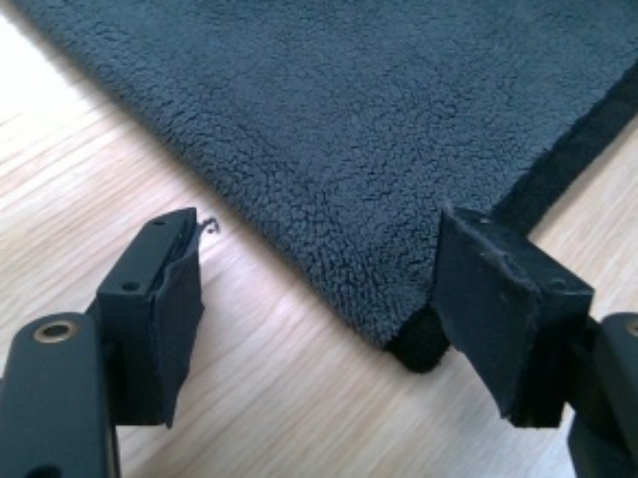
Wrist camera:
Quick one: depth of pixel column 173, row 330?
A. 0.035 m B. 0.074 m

B. 0.074 m

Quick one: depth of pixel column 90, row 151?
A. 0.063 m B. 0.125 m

B. 0.125 m

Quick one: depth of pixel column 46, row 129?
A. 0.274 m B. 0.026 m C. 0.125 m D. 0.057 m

C. 0.125 m

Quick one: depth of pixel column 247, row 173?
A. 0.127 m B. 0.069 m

A. 0.127 m

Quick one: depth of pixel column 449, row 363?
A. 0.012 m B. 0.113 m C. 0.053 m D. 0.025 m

B. 0.113 m

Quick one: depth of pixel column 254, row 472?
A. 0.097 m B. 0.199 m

A. 0.097 m

